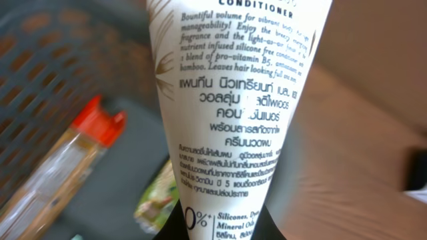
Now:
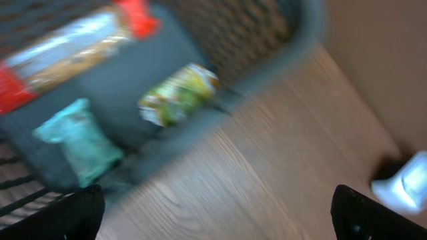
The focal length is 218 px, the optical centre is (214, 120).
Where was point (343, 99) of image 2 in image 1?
[347, 108]
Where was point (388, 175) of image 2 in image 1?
[422, 176]
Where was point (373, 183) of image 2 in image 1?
[407, 190]
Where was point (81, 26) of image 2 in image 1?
[47, 170]
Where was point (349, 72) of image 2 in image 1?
[346, 75]
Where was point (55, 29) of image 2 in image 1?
[21, 187]
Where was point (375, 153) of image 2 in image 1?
[400, 152]
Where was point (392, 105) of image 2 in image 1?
[404, 99]
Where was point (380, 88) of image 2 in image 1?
[385, 85]
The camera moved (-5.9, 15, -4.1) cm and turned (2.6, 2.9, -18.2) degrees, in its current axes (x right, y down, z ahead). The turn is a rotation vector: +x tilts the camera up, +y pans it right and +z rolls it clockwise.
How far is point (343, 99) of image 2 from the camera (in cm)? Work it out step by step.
Same point in image 1: (347, 108)
Lens distortion: small
With the camera's turn undone = (347, 108) rotated by (-2.6, -2.9, 18.2) degrees = (328, 157)
Parallax in y = 157 - 99 = 58 px
Pixels from centre = 157 - 120 = 37 px
Depth = (focal length * move down - pixels from centre * move ahead) / parallax = (218 * 15 - 37 * (-4.1)) / 58 = (3270 - (-151.7)) / 58 = 3421.7 / 58 = 59.0 cm
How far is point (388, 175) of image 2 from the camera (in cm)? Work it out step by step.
Same point in image 1: (422, 176)
Lens distortion: small
With the camera's turn undone = (422, 176) rotated by (-2.6, -2.9, 18.2) degrees = (377, 243)
Parallax in y = 243 - 175 = 68 px
Pixels from centre = 243 - 120 = 123 px
Depth = (focal length * move down - pixels from centre * move ahead) / parallax = (218 * 15 - 123 * (-4.1)) / 68 = (3270 - (-504.3)) / 68 = 3774.3 / 68 = 55.5 cm
